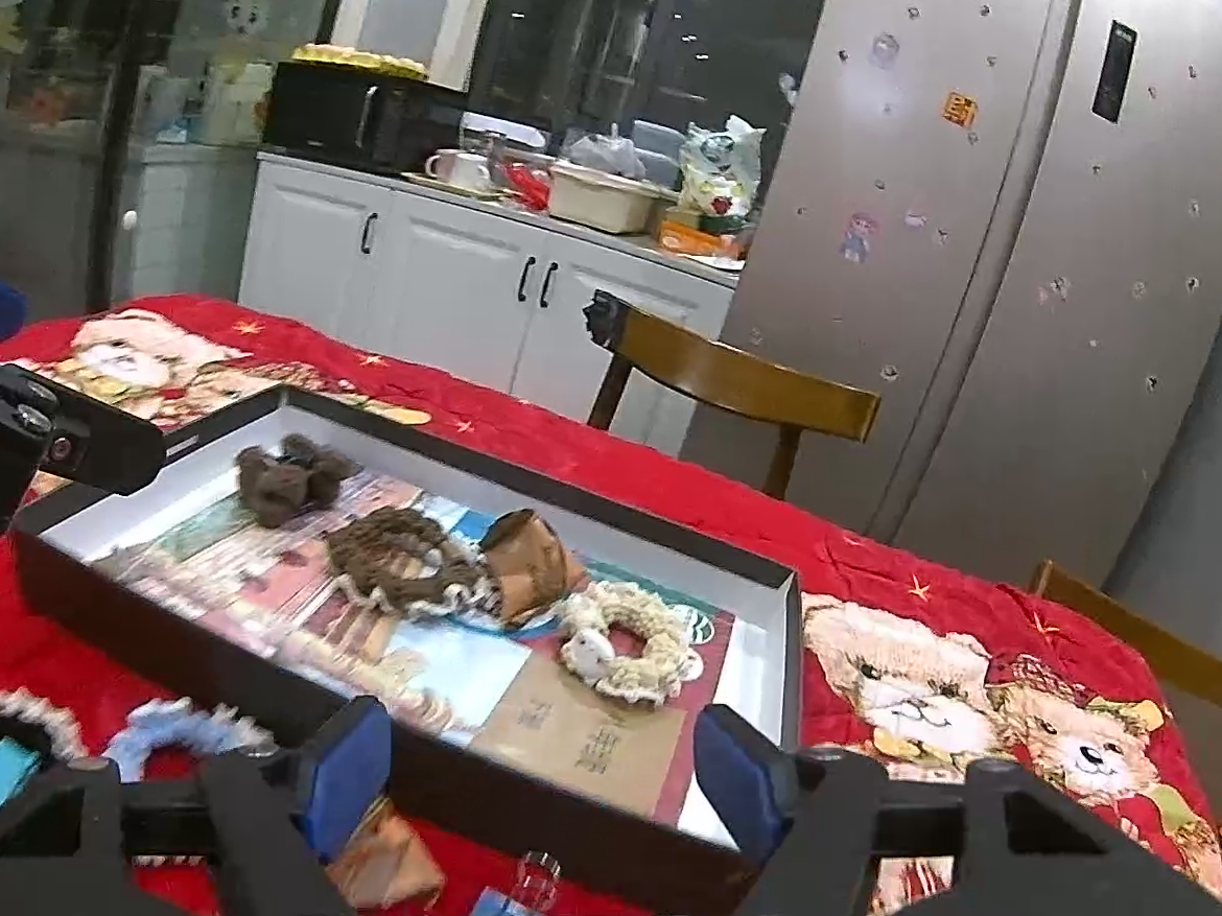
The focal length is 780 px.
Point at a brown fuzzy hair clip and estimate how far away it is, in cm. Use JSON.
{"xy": [276, 487], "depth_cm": 36.5}
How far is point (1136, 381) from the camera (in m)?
1.13
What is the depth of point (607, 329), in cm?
116.8
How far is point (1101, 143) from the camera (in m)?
1.00
